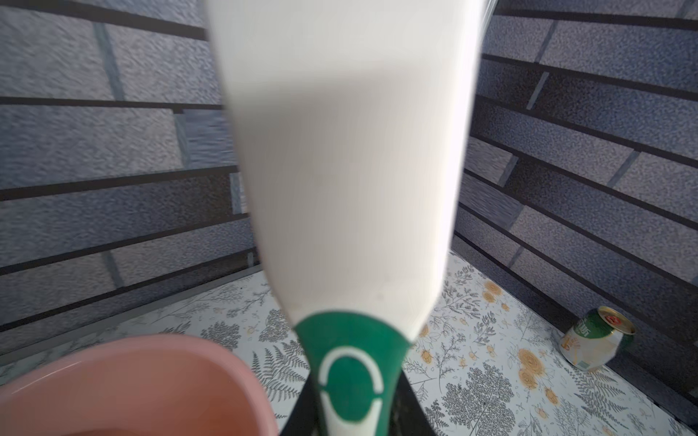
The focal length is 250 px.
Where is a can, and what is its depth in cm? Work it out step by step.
Location: (602, 333)
Edges: (570, 362), (622, 315)
Apparent size = sqrt((622 - 570)^2 + (362 - 315)^2) = 70 px
True size: about 12.3 cm
Distance from the camera = focal length * true size / apparent size = 250 * 12.3 / 70 = 43.9 cm
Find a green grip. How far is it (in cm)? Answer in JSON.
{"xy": [354, 347], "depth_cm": 5.4}
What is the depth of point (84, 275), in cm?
35.2
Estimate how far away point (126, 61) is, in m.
0.271
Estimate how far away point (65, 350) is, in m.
0.332
